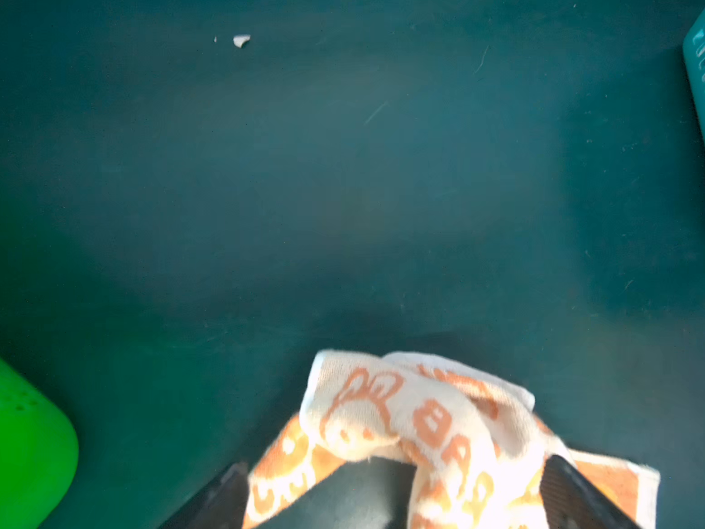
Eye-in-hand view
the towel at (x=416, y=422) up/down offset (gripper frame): 1 in down.
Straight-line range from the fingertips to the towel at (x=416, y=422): 2 in.
